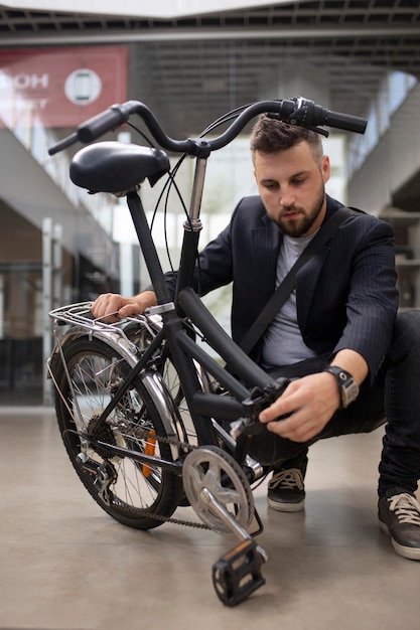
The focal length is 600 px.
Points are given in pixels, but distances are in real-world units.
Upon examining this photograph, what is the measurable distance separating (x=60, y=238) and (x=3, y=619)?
138 inches

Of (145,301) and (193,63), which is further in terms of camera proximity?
(193,63)

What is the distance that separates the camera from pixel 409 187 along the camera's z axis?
4098 mm

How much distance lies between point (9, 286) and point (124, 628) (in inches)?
159

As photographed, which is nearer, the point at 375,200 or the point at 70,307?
the point at 70,307

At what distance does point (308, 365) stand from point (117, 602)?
0.68m

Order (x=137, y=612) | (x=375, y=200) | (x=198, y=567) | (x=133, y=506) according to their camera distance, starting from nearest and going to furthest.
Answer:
(x=137, y=612) → (x=198, y=567) → (x=133, y=506) → (x=375, y=200)

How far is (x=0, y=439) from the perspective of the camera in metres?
2.84

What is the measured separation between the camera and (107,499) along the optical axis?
1.50 metres

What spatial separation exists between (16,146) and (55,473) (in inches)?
113

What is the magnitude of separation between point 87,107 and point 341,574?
3.68 meters

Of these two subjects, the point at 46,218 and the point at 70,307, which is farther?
the point at 46,218

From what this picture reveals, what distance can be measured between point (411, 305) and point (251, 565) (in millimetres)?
3397

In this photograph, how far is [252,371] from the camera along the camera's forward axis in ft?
3.67

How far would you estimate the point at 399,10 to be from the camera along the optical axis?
3.90 metres

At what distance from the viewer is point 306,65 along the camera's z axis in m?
4.12

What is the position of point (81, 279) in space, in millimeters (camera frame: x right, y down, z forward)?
(-899, -249, 4172)

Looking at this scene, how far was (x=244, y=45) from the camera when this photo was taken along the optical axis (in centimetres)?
414

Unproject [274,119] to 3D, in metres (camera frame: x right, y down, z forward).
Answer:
(0.14, -0.43, 1.31)

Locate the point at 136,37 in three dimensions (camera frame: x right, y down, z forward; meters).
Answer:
(-0.50, -1.90, 4.11)

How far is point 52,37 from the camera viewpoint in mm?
4082

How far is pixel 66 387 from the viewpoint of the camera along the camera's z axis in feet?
5.12

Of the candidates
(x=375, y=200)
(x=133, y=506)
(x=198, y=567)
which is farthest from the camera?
(x=375, y=200)
